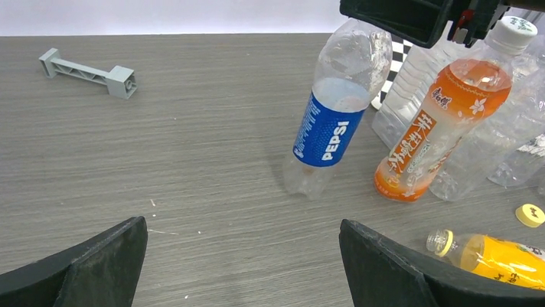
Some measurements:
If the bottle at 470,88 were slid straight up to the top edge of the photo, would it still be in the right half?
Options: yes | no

yes

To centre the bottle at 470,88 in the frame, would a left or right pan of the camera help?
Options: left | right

right

